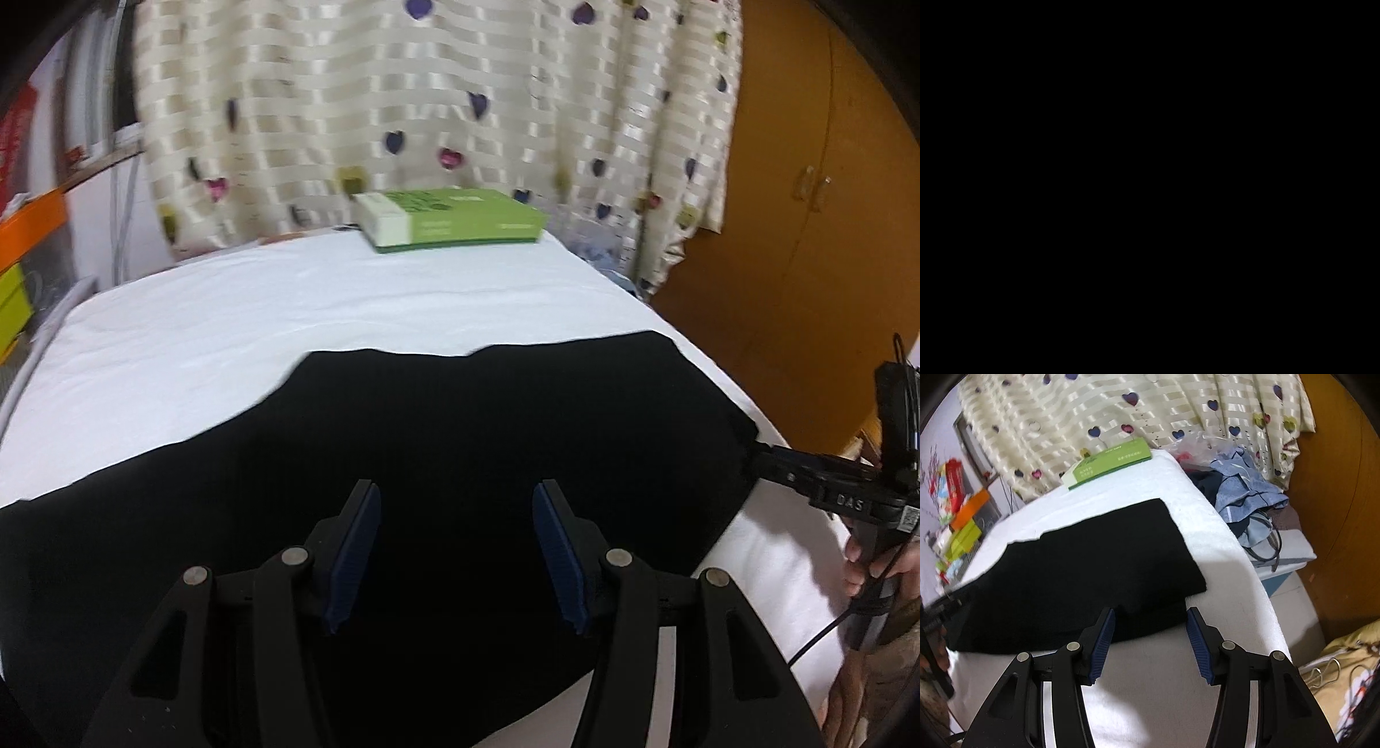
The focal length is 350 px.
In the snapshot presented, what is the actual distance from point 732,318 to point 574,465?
0.879 meters

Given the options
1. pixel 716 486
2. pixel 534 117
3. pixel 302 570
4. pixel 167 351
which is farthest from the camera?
pixel 534 117

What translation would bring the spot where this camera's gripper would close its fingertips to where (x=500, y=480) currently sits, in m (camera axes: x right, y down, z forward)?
(0.025, 0.009, 0.048)

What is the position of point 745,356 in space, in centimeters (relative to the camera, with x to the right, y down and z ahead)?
(76.9, -10.3, 69.1)

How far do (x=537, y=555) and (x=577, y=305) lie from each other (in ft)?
0.893

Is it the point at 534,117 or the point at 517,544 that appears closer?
the point at 517,544

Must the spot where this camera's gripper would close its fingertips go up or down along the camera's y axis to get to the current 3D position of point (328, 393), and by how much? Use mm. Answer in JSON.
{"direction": "up", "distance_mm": 36}

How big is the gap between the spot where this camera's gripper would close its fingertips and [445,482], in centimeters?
4.4

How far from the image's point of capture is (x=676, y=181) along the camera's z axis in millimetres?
613

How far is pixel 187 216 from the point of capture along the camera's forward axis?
353mm

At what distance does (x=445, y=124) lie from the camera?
484 millimetres

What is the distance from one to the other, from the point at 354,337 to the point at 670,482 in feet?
0.813

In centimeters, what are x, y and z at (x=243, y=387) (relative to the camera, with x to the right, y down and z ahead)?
(-14.8, -0.7, 21.6)

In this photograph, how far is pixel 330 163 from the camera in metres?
0.484

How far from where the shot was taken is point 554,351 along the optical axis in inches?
10.47

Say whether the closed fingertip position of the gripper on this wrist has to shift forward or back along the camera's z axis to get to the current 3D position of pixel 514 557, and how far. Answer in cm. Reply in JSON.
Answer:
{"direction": "forward", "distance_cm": 2.0}

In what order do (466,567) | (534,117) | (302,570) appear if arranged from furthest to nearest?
(534,117) → (466,567) → (302,570)

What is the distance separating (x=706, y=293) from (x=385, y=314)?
90.9 centimetres

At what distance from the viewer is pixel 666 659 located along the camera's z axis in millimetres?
116

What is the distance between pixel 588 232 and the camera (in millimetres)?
645

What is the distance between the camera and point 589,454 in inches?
7.77

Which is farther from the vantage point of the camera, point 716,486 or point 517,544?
point 716,486

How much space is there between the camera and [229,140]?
0.359 metres

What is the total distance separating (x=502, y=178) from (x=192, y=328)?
621mm

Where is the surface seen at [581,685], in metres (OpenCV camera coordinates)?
(0.058, 0.130, 0.111)

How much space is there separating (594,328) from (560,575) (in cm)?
28.0

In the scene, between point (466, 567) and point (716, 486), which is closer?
point (466, 567)
